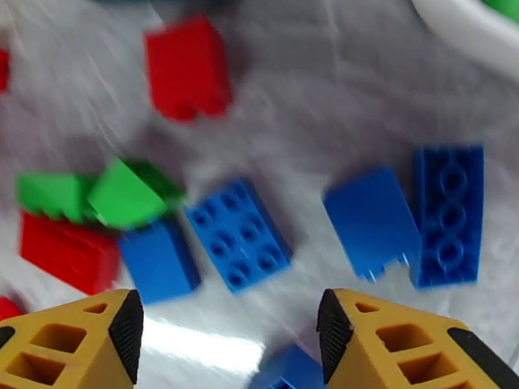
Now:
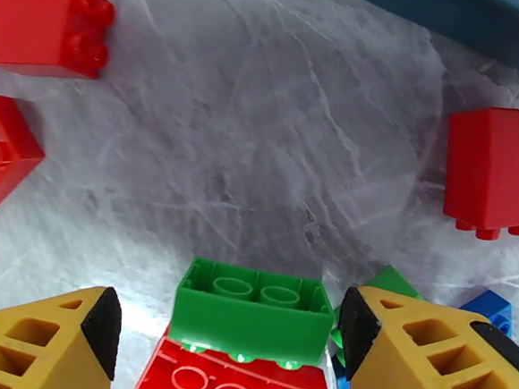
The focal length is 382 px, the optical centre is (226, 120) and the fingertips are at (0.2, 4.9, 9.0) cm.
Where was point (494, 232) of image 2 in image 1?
[189, 113]
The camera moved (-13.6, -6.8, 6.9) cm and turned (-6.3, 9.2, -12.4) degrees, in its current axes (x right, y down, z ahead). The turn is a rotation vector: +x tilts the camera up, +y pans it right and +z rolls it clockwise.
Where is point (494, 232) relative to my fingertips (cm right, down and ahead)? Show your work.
In image 1: (189, 113)
Lens distortion: too large to triangulate
Depth ≈ 9.5 cm
Right of the camera ≈ 8.8 cm
Down from the camera ≈ 3.7 cm
Offset = (right, down, depth) − fingertips = (8.8, 3.7, 9.5) − (0.2, 4.9, 9.0) = (8.6, -1.2, 0.5) cm
Between the fingers? no
